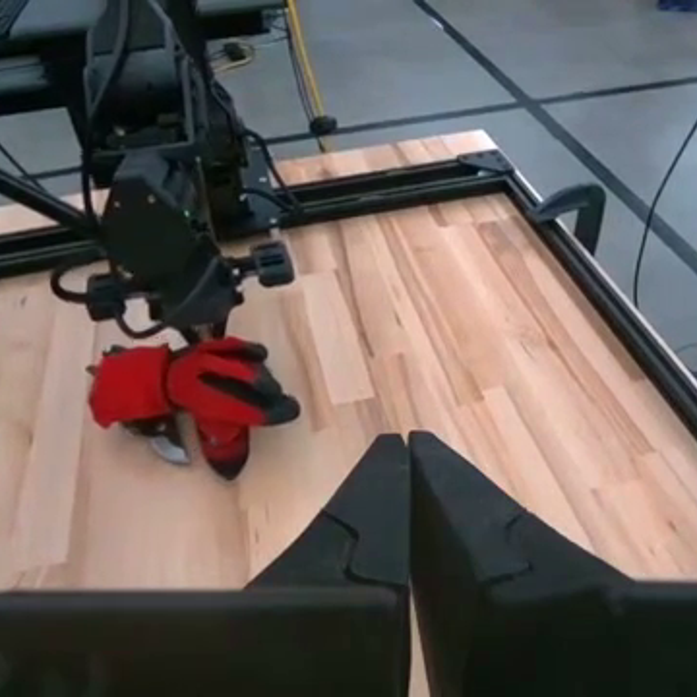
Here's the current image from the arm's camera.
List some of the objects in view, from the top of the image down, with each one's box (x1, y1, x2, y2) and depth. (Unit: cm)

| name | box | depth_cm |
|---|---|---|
| black metal clamp | [529, 184, 606, 256] | 75.1 |
| red and black glove | [89, 339, 300, 478] | 51.3 |

